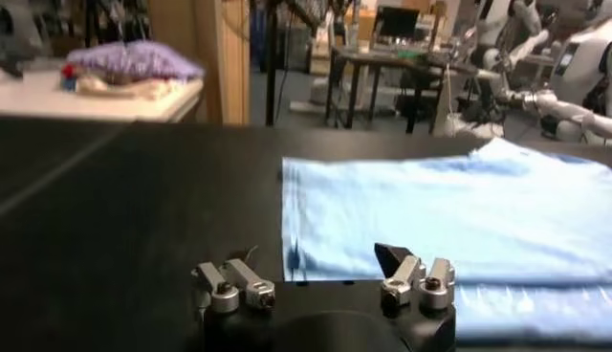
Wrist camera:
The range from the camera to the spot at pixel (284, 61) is 593 cm.
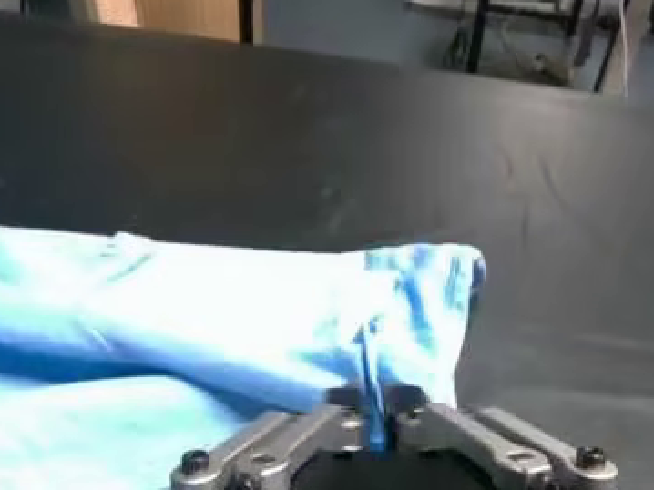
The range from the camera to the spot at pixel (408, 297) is 30 cm.
